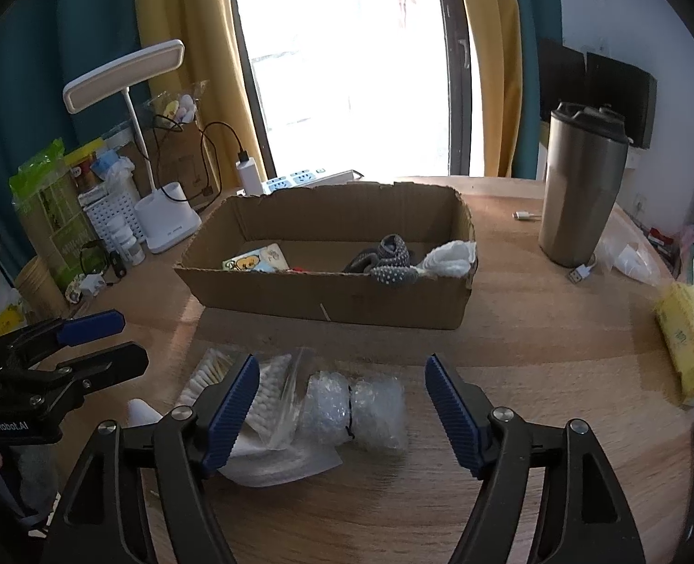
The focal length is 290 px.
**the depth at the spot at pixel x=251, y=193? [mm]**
Its depth is about 388 millimeters.

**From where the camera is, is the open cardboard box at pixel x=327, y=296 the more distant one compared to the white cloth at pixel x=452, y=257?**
yes

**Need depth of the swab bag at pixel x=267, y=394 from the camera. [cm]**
The depth is 17.2 centimeters.

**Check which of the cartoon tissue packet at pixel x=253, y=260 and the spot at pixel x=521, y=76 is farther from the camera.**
The spot at pixel x=521, y=76 is further away.

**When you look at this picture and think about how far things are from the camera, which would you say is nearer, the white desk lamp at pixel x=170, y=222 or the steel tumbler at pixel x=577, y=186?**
Going with the steel tumbler.

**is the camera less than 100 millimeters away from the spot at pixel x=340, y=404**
no

